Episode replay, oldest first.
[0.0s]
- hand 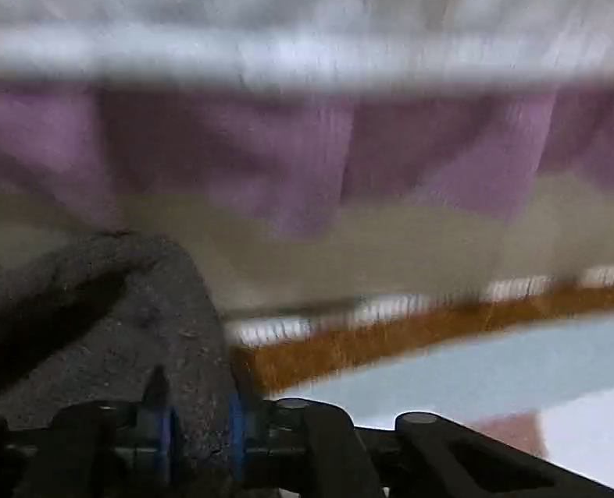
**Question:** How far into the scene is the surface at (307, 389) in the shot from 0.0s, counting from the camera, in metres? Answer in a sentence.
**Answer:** The camera is 0.263 m from the surface at (307, 389) in the shot from 0.0s.

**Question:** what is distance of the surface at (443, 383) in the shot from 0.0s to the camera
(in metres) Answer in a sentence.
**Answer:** I'd say 0.271 m.

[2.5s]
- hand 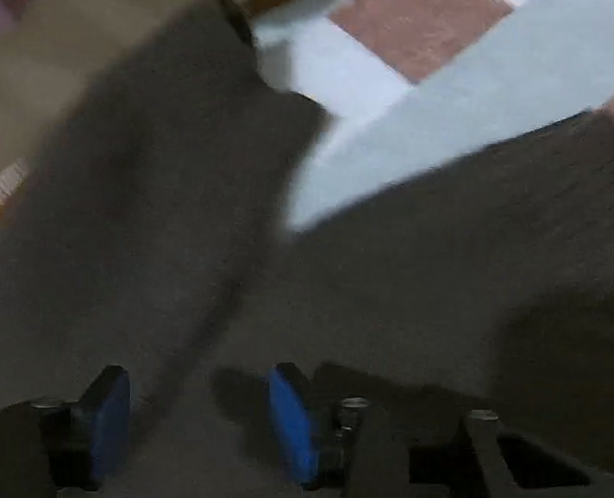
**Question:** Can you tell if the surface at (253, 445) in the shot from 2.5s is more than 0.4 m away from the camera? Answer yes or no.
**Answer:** No.

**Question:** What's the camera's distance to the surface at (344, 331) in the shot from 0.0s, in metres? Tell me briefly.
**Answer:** Close to 0.276 m.

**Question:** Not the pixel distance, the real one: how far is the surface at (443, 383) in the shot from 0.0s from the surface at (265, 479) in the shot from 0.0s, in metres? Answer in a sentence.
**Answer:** The distance is about 0.192 m.

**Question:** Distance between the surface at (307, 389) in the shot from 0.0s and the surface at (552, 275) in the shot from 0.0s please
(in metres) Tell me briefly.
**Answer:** Roughly 0.136 m in a straight line.

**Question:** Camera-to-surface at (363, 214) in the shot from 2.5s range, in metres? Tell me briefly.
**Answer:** Around 0.234 m.

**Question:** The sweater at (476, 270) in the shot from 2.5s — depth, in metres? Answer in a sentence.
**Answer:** It's 0.210 m away.

